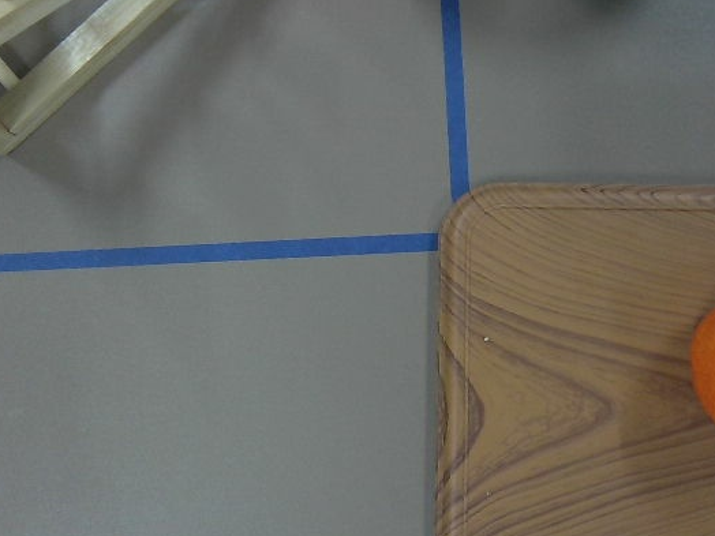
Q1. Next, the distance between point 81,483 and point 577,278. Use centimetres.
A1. The direct distance between point 81,483 and point 577,278 works out to 28.6cm.

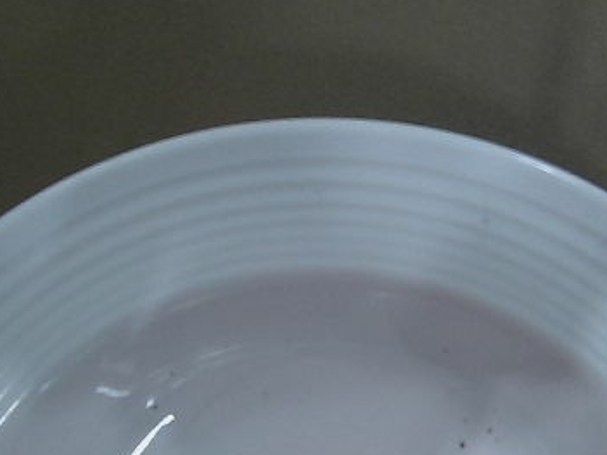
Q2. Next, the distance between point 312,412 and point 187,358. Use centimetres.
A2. The direct distance between point 312,412 and point 187,358 works out to 3.0cm.

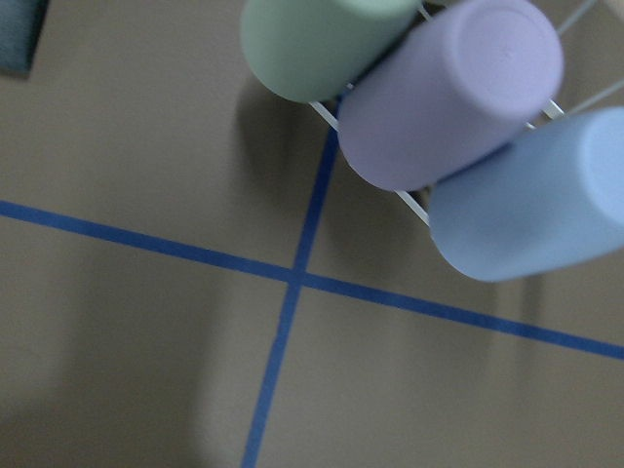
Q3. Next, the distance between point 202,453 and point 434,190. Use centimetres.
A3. The direct distance between point 202,453 and point 434,190 works out to 23.3cm.

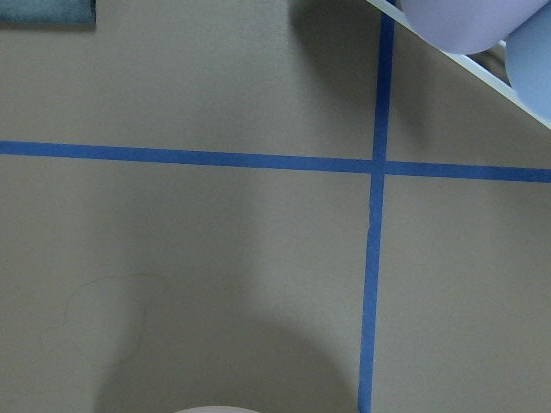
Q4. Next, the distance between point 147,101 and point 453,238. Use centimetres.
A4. The direct distance between point 147,101 and point 453,238 works out to 24.8cm.

